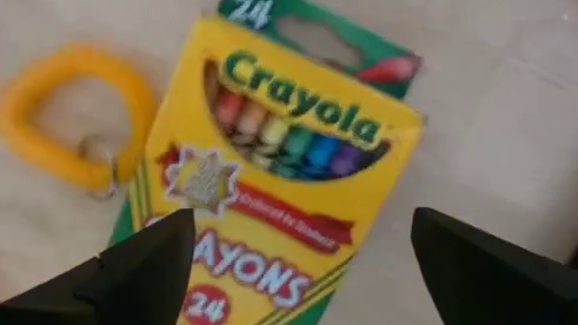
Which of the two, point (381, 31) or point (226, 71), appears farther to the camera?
point (381, 31)

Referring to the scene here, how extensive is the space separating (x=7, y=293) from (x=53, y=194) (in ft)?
0.159

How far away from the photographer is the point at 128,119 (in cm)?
13.5

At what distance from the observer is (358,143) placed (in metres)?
0.119

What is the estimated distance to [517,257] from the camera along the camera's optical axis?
7.6cm

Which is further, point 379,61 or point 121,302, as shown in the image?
point 379,61

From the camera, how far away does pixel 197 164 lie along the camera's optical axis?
0.385 ft

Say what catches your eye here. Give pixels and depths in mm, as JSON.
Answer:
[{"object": "box", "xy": [281, 168], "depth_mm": 119}]

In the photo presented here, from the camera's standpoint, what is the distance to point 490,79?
0.458ft

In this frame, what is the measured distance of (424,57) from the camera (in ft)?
0.448

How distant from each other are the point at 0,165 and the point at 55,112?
3.1 centimetres

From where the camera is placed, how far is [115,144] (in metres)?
0.136

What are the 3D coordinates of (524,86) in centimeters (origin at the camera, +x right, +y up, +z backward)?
(8.5, 2.8, -14.1)

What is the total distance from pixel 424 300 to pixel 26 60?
0.584ft

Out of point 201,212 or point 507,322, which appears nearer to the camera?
point 507,322

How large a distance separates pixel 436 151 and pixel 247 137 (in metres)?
0.073

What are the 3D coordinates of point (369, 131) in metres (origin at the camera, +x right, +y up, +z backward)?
(0.024, 0.010, -0.118)

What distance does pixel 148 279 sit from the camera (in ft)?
0.240
